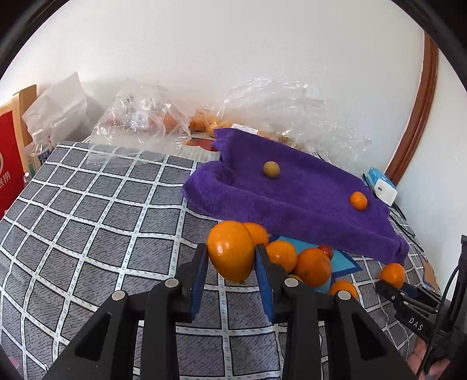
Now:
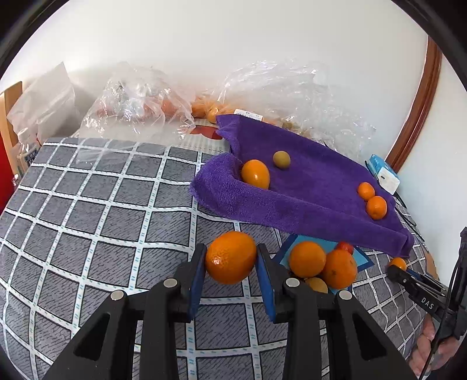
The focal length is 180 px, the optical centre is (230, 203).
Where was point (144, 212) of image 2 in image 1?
[141, 208]
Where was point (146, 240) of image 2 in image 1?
[140, 231]
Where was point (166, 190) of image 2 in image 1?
[161, 191]
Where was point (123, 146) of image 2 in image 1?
[128, 153]
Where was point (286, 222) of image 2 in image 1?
[267, 222]
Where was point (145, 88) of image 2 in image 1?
[150, 103]
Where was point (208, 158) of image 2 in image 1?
[200, 165]
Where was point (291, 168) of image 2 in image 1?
[281, 177]
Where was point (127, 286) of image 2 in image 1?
[120, 266]
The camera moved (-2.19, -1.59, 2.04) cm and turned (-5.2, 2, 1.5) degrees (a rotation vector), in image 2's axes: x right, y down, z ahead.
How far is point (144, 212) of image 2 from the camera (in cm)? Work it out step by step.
In image 1: (141, 208)
Lens distortion: too large to triangulate
Depth ~ 14.8 cm
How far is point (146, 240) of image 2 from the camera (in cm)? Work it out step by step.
In image 1: (140, 231)
Lens distortion: too large to triangulate
Depth ~ 13.0 cm
